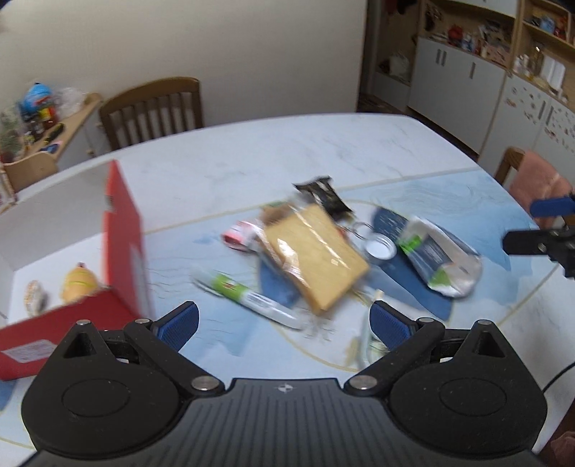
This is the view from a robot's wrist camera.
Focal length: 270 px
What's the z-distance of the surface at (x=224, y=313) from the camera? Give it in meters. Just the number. 0.272
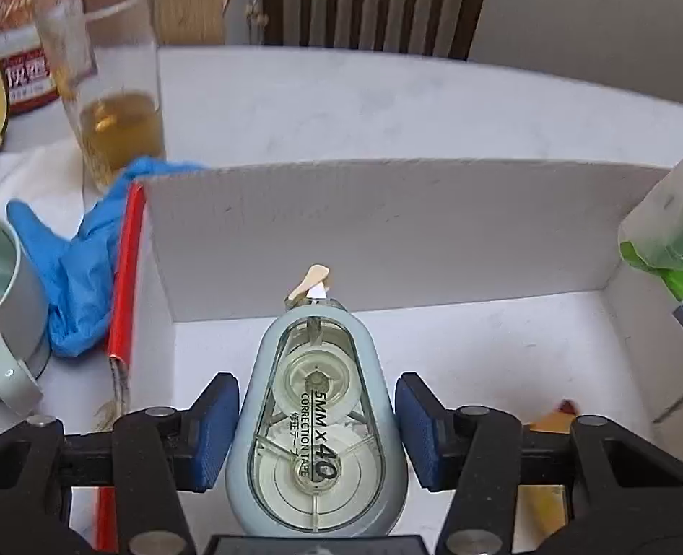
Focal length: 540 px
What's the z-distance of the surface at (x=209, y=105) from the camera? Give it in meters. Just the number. 0.431
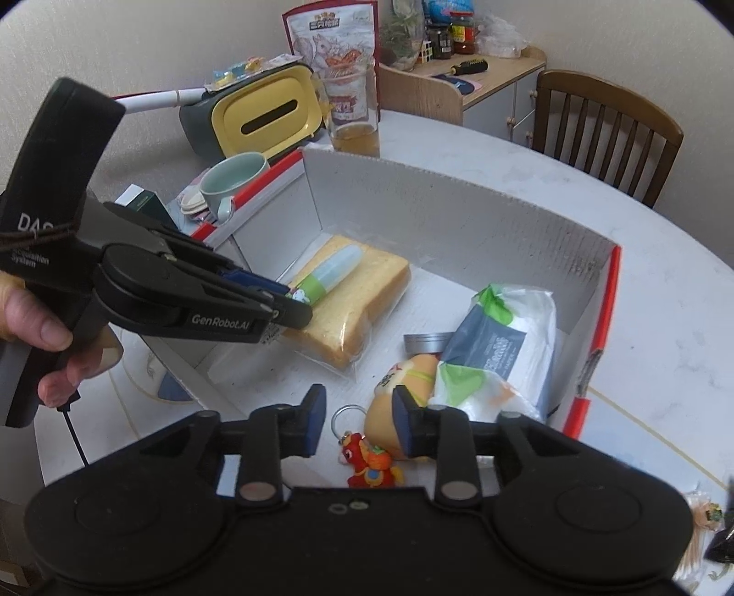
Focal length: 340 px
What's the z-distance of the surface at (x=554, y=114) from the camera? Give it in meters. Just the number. 0.776
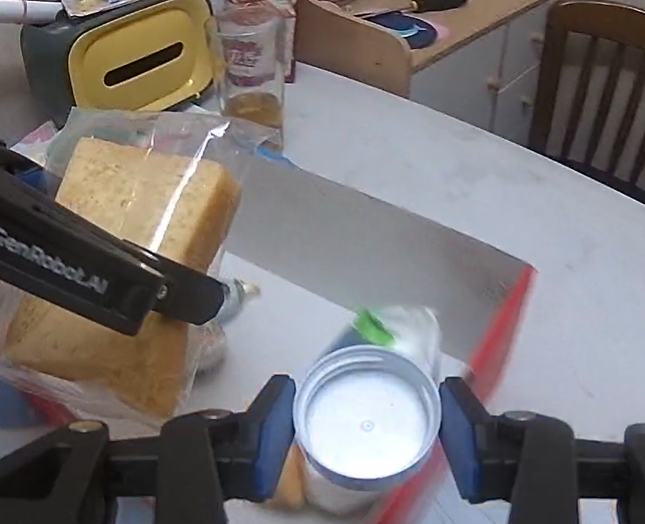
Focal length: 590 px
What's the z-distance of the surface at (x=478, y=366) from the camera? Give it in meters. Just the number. 0.274
